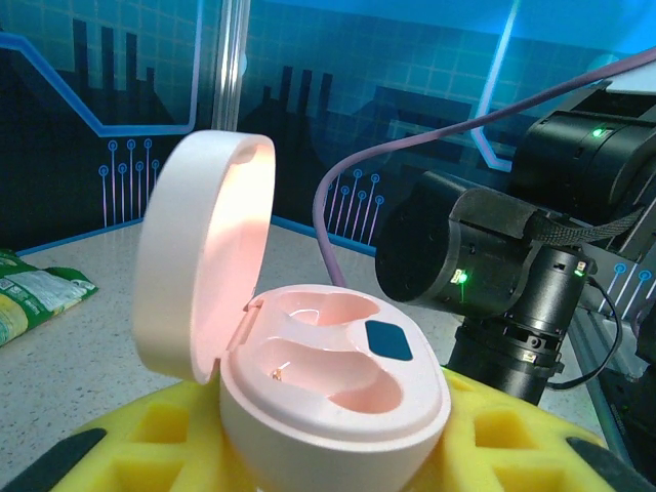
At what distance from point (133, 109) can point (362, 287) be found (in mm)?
474

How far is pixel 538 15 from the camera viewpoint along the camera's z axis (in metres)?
0.61

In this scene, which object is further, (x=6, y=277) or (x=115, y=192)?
(x=115, y=192)

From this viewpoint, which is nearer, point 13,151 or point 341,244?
point 13,151

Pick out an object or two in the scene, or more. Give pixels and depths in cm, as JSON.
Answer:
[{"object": "pale pink charging case", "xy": [338, 395], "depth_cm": 6.8}]

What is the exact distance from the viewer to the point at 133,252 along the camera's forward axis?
0.58 m

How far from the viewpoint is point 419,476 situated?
6.3 centimetres

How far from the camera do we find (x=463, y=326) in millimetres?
254

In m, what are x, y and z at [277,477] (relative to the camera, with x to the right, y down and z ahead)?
(-0.007, 0.034, 0.057)

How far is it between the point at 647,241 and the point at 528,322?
7.1cm

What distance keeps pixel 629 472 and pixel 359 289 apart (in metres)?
0.55

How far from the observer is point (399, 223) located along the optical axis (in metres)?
0.21

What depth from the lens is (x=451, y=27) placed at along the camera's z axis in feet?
2.17

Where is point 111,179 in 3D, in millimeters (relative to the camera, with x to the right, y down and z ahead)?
(-358, -108, 654)

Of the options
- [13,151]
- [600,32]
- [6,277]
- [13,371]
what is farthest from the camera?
[600,32]

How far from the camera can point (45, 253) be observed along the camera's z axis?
527 mm

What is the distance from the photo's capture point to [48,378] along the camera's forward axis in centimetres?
33.7

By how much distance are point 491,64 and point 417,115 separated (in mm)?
142
